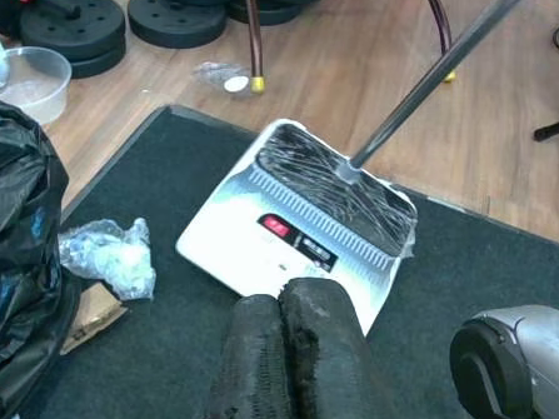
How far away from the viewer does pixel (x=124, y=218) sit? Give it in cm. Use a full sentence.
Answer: Measured from the camera, pixel (x=124, y=218) is 74.9cm away.
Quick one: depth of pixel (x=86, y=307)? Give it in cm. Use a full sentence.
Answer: Measured from the camera, pixel (x=86, y=307) is 61.8cm away.
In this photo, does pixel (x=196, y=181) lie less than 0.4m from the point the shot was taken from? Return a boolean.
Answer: false
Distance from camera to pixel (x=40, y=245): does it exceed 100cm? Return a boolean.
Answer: false
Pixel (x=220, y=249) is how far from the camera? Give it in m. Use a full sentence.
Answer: Relative to the camera, pixel (x=220, y=249) sits at a depth of 0.659m.
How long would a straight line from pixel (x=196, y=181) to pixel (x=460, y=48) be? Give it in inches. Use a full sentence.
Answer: The distance separating pixel (x=196, y=181) and pixel (x=460, y=48) is roughly 17.6in.
